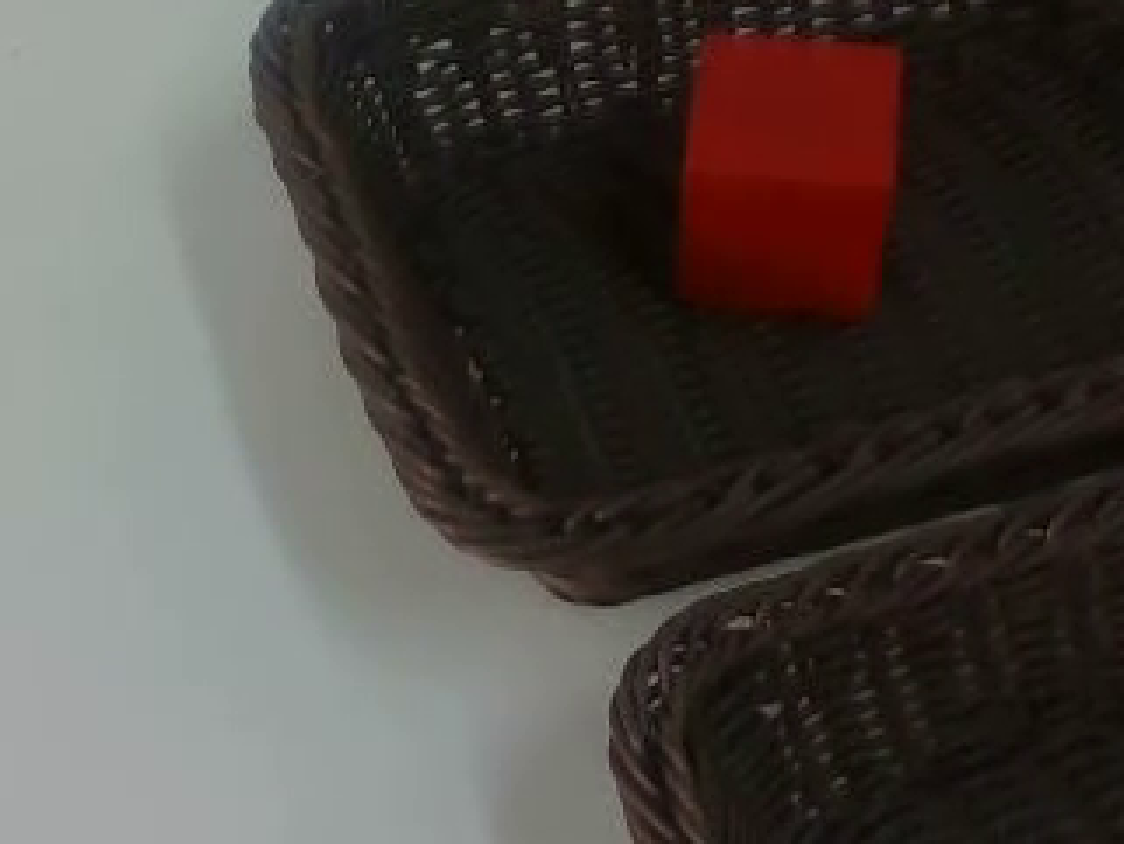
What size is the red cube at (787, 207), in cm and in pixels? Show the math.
Actual span ≈ 6.6 cm
Edge pixels: (781, 310), (799, 41)
Apparent span = sqrt((799 - 781)^2 + (310 - 41)^2) = 270 px
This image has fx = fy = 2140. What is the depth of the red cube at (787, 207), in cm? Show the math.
Distance from the camera = focal length * actual span / apparent span = 2140 * 6.6 / 270 = 52.3 cm
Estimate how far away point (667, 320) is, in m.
0.551
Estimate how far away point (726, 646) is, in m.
0.441
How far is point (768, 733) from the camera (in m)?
0.455
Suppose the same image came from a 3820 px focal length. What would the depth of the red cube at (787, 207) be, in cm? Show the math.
Distance from the camera = focal length * actual span / apparent span = 3820 * 6.6 / 270 = 93.4 cm
